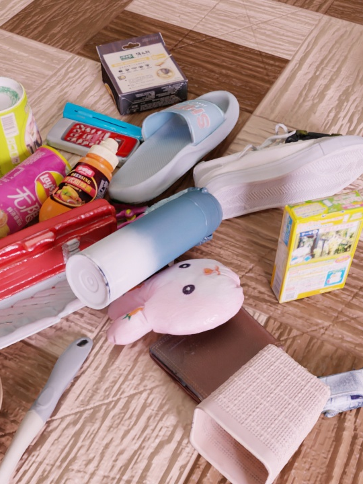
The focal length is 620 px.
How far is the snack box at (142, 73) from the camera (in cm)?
98.7
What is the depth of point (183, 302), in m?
0.66
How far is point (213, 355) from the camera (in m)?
0.67
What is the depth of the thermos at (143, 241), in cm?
70.7
